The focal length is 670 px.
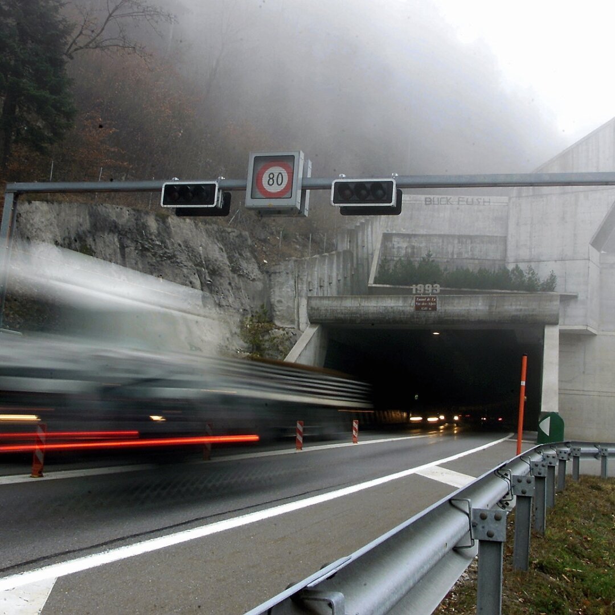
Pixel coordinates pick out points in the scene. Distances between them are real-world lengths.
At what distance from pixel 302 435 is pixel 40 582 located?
10667 millimetres

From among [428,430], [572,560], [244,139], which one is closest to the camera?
[572,560]

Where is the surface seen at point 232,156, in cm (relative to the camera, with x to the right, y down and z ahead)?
(-627, -1251, 5603)

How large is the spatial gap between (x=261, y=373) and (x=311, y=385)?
166 inches

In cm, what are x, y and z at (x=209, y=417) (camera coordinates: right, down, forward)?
(-145, 162, 995)

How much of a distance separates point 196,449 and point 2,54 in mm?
26501

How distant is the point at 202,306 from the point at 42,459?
4561mm

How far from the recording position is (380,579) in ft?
8.59

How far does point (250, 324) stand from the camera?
3841 centimetres

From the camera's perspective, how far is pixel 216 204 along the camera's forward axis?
14516 millimetres

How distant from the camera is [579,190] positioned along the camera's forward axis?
169 feet

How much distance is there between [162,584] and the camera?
17.4ft

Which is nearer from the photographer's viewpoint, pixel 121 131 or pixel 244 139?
pixel 121 131

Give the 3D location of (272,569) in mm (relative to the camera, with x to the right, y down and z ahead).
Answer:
(-311, 2323, 5988)

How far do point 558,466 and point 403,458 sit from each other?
20.5 feet

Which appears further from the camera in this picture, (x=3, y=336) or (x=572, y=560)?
(x=3, y=336)

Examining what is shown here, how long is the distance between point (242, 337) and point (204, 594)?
2807 cm

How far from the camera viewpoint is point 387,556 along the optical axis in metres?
2.82

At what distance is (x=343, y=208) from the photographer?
14031 mm

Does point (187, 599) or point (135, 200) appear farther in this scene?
point (135, 200)

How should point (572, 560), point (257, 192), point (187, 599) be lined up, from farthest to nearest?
point (257, 192) → point (572, 560) → point (187, 599)

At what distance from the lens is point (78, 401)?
8.06 metres

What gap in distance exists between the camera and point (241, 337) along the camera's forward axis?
102ft
